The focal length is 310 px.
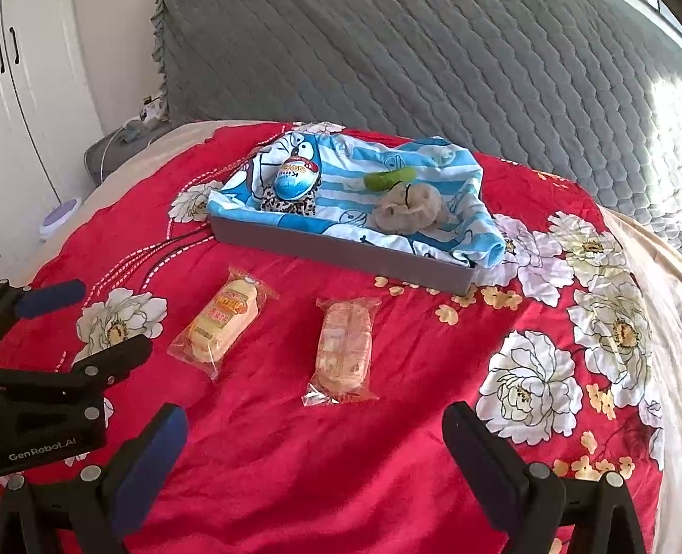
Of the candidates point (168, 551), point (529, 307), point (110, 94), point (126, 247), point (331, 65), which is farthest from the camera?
point (110, 94)

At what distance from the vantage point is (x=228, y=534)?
14.7cm

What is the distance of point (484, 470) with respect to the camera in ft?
0.24

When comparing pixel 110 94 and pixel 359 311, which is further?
pixel 110 94

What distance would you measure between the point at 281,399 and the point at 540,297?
0.27 meters

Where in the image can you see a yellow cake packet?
[219, 324]

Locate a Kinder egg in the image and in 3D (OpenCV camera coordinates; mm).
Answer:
(297,180), at (-50, -117, 361)

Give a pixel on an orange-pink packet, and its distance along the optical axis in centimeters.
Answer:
(346, 349), 22.9 centimeters

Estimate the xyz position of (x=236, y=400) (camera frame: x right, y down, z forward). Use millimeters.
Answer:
(-81, 95, 221)

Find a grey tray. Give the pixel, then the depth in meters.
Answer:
[346,258], 0.311 meters

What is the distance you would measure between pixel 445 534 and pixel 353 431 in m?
0.10

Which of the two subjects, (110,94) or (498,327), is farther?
(110,94)

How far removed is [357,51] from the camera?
0.55 m

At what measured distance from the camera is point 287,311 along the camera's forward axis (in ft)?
0.93

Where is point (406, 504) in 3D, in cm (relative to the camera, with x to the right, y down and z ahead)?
(4.7, 14.6, 16.3)

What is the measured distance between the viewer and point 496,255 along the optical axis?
0.26 meters

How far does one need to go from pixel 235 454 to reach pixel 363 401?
10.3cm

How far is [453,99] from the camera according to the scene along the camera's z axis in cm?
56.3

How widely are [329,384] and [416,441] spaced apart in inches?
2.97

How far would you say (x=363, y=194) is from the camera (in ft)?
1.35

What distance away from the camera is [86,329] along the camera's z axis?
269 millimetres
